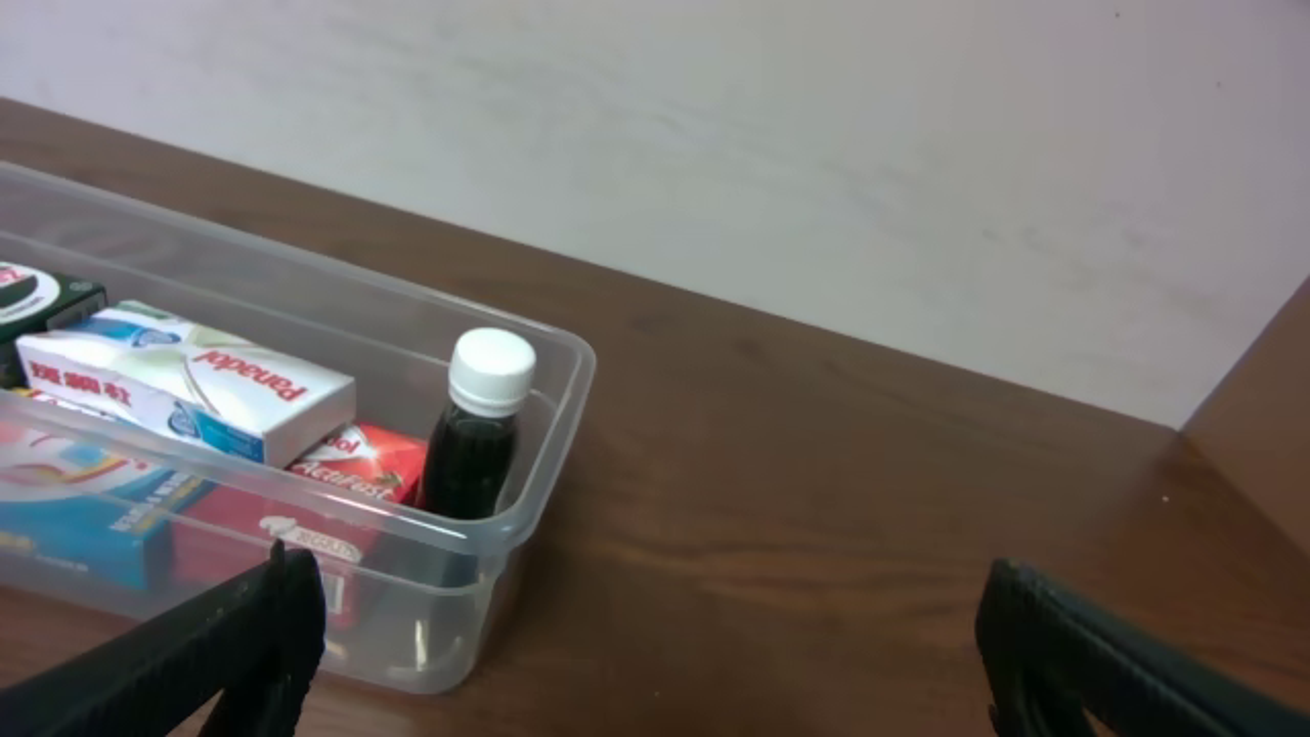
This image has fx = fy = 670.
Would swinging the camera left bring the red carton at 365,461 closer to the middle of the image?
yes
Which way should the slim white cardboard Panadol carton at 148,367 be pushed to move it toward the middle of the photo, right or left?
right
